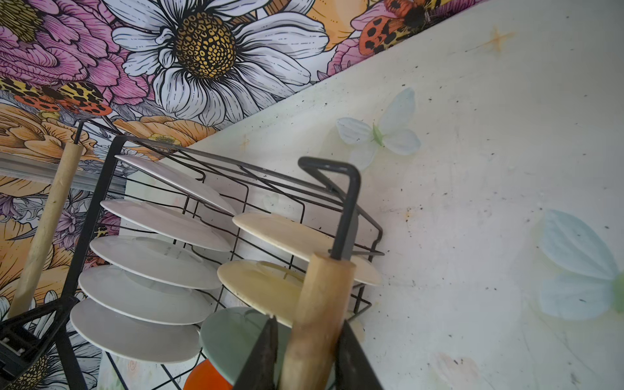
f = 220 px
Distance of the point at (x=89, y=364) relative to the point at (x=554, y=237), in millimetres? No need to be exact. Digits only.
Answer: 1003
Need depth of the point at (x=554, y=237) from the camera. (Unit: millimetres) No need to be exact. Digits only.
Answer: 188
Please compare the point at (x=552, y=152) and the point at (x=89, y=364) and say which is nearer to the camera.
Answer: point at (x=552, y=152)
